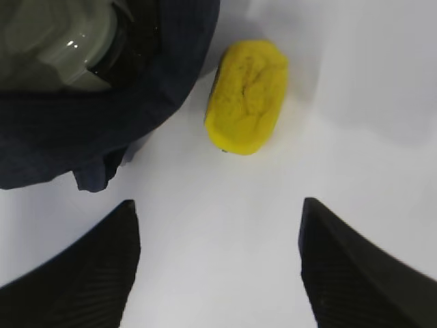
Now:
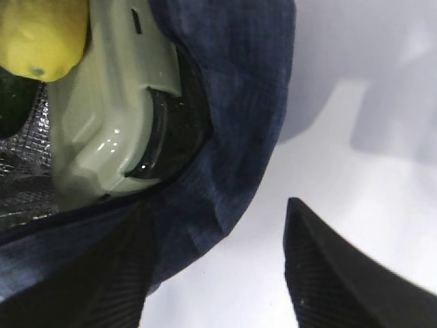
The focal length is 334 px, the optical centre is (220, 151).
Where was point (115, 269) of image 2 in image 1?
on the gripper
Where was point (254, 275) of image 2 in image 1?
[190, 192]
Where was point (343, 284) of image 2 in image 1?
on the gripper
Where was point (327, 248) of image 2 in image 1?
on the gripper
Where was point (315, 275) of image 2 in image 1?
on the gripper
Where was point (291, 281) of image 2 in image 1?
on the gripper
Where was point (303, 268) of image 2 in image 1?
on the gripper
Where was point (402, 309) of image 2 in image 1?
on the gripper
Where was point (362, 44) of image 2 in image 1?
out of view
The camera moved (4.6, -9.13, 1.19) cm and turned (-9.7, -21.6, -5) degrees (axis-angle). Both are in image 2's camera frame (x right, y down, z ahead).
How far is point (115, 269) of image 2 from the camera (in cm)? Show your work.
Match in image 1: it moves with the camera, so can't triangulate
Depth ≈ 7.8 cm
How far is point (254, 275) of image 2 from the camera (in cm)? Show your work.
Match in image 1: (190, 192)
Lens distortion: small
Without the rotation = (190, 192) rotated by (9.7, 21.6, 5) degrees = (318, 138)
Disparity in y = 138 − 275 = -137 px
Pixels from centre = 138 − 151 = -13 px
Depth = (focal length × move down − pixels from centre × move ahead) ÷ disparity = (334 × (-9.13) − (-13) × 1.19) ÷ (-137) = (-3049.42 − (-15.47)) ÷ (-137) = -3033.95 ÷ (-137) = 22.1 cm
